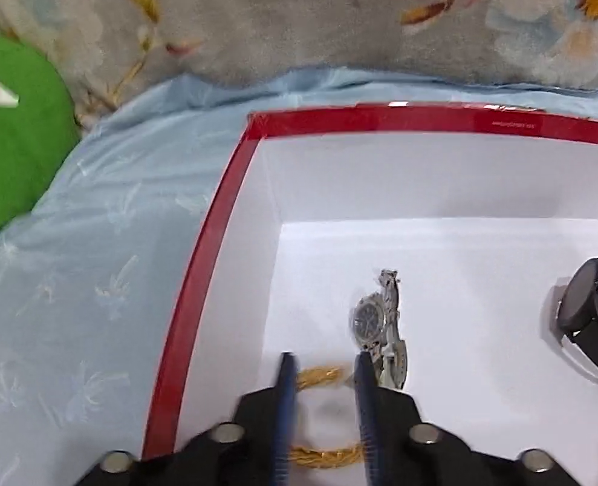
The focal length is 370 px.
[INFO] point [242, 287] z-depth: 7.1 inches
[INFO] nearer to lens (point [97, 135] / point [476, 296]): Point [476, 296]
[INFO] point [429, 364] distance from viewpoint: 7.1 inches
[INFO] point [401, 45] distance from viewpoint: 13.7 inches
